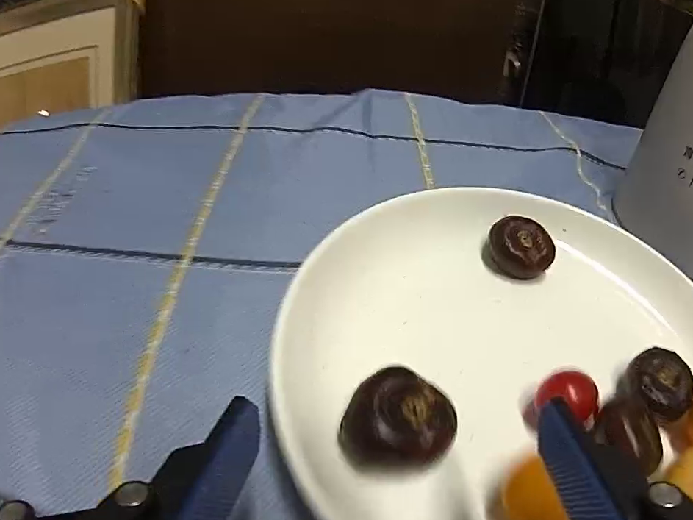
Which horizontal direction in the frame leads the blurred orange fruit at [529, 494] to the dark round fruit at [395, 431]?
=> left
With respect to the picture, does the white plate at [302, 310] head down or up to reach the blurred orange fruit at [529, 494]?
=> down
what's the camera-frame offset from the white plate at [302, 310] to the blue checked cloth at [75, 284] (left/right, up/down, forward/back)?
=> left 0.150 meters; up 0.012 meters; forward 0.029 meters
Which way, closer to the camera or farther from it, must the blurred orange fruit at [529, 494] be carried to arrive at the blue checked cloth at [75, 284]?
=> farther
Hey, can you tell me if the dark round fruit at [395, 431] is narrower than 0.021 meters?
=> no
